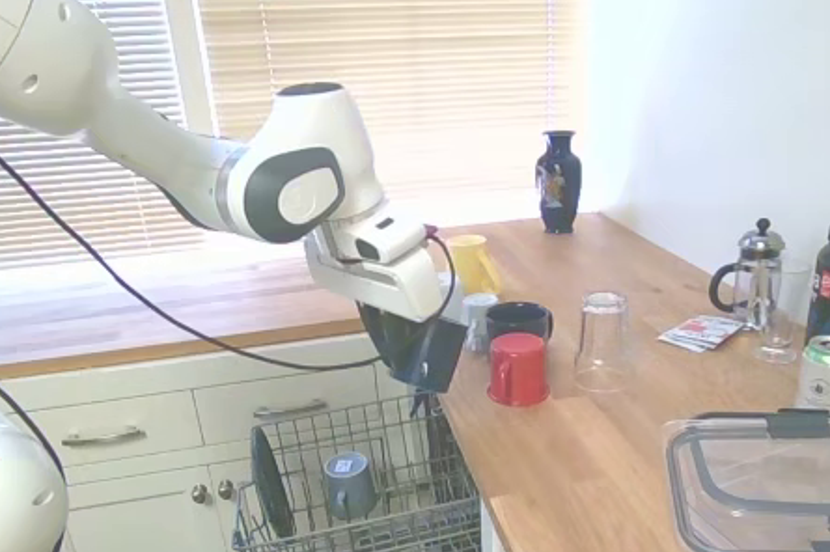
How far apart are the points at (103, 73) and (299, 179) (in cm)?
19.1
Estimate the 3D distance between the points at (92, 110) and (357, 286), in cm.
35.5
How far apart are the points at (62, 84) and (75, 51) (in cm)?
2.5
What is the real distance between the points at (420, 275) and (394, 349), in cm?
14.5
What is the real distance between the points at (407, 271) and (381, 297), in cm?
6.9
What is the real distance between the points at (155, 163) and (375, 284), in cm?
25.5
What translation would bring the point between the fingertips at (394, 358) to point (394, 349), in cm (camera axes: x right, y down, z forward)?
0.2, -1.2, -2.8
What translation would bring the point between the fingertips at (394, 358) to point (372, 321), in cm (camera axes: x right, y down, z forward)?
-2.4, -4.6, -3.5
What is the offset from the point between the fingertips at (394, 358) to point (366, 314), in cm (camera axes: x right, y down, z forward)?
-3.1, -5.5, -3.5
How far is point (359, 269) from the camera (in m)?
0.831
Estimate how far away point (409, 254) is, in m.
0.777
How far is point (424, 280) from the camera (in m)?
0.784
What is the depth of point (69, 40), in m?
0.513
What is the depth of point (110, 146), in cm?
66.8
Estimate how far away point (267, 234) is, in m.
0.694
